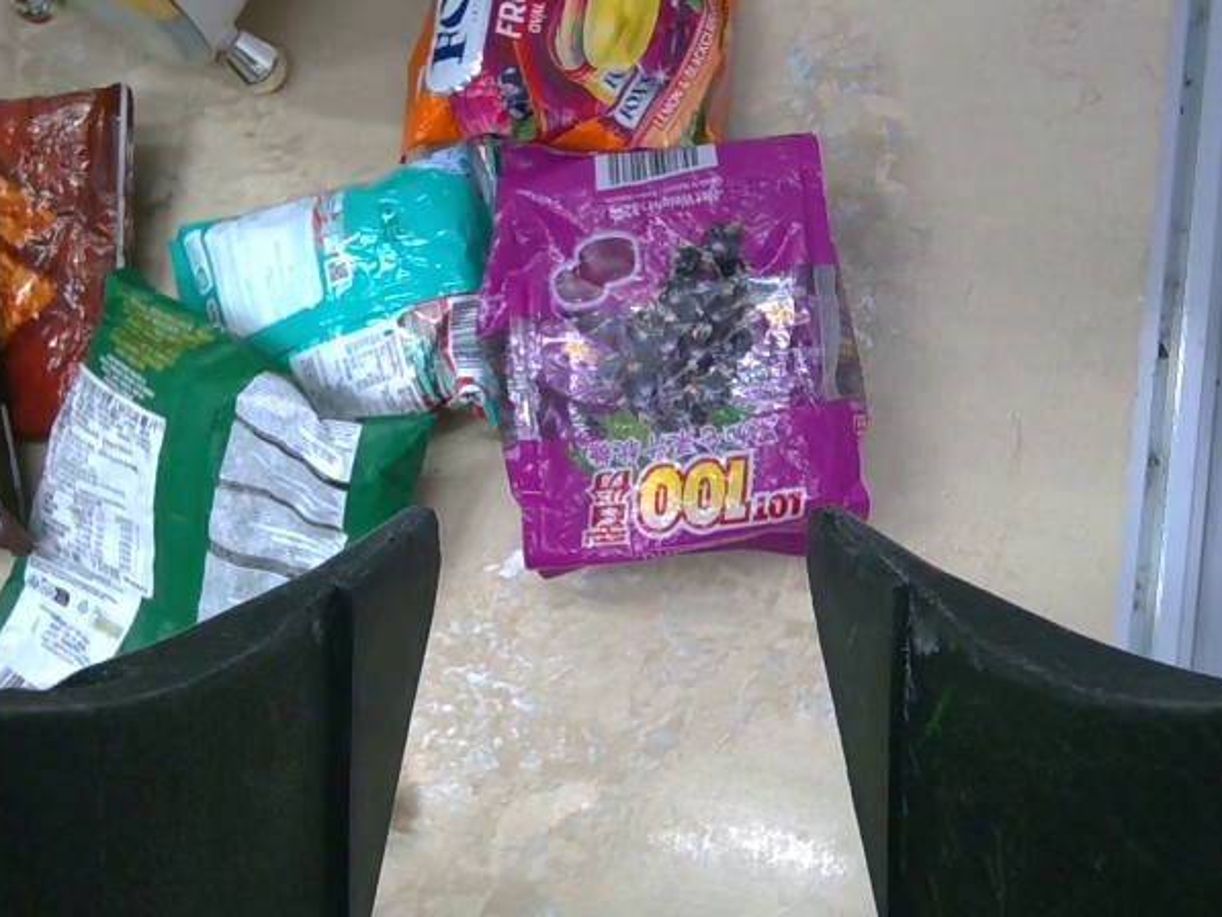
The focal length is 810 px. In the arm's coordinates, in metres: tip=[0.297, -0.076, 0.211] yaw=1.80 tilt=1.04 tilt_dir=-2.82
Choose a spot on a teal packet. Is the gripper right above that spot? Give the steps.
Teal packet: at (353, 283)
Where the gripper would land: (690, 536)
Error right in the image ≈ -0.144 m
Error up in the image ≈ 0.109 m
Image right, in the arm's axes = (cos(yaw), sin(yaw)) = (cos(1.80), sin(1.80)) = (-0.227, 0.974)
Image up, in the arm's axes = (-sin(yaw), cos(yaw)) = (-0.974, -0.227)
Move = error right * image right + error up * image up = -0.144 * (-0.227, 0.974) + 0.109 * (-0.974, -0.227) = (-0.073, -0.165) m
New position = tip + move = (0.297, -0.076) + (-0.073, -0.165) = (0.224, -0.241) m
Length of the move = sqrt((-0.073)^2 + (-0.165)^2) = 0.180 m
Lined up (within 0.02 m)? 0.180 >= 0.02, so no
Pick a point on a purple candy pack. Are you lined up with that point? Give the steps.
Purple candy pack: at (666, 314)
Where the gripper would land: (690, 536)
Error right in the image ≈ -0.007 m
Error up in the image ≈ 0.083 m
Image right, in the arm's axes = (cos(yaw), sin(yaw)) = (cos(1.80), sin(1.80)) = (-0.227, 0.974)
Image up, in the arm's axes = (-sin(yaw), cos(yaw)) = (-0.974, -0.227)
Move = error right * image right + error up * image up = -0.007 * (-0.227, 0.974) + 0.083 * (-0.974, -0.227) = (-0.079, -0.026) m
New position = tip + move = (0.297, -0.076) + (-0.079, -0.026) = (0.218, -0.102) m
Length of the move = sqrt((-0.079)^2 + (-0.026)^2) = 0.083 m
Lined up (within 0.02 m)? 0.083 >= 0.02, so no
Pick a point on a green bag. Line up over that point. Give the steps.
Green bag: at (197, 488)
Where the gripper would land: (690, 536)
Error right in the image ≈ -0.209 m
Error up in the image ≈ 0.021 m
Image right, in the arm's axes = (cos(yaw), sin(yaw)) = (cos(1.80), sin(1.80)) = (-0.227, 0.974)
Image up, in the arm's axes = (-sin(yaw), cos(yaw)) = (-0.974, -0.227)
Move = error right * image right + error up * image up = -0.209 * (-0.227, 0.974) + 0.021 * (-0.974, -0.227) = (0.027, -0.208) m
New position = tip + move = (0.297, -0.076) + (0.027, -0.208) = (0.324, -0.284) m
Length of the move = sqrt(0.027^2 + (-0.208)^2) = 0.210 m
Lined up to begin with (within 0.02 m)? 0.210 >= 0.02, so no
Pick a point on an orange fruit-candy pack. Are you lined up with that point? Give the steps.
Orange fruit-candy pack: at (570, 41)
Where the gripper would land: (690, 536)
Error right in the image ≈ -0.049 m
Error up in the image ≈ 0.211 m
Image right, in the arm's axes = (cos(yaw), sin(yaw)) = (cos(1.80), sin(1.80)) = (-0.227, 0.974)
Image up, in the arm's axes = (-sin(yaw), cos(yaw)) = (-0.974, -0.227)
Move = error right * image right + error up * image up = -0.049 * (-0.227, 0.974) + 0.211 * (-0.974, -0.227) = (-0.194, -0.096) m
New position = tip + move = (0.297, -0.076) + (-0.194, -0.096) = (0.103, -0.172) m
Length of the move = sqrt((-0.194)^2 + (-0.096)^2) = 0.216 m
Lined up (within 0.02 m)? 0.216 >= 0.02, so no
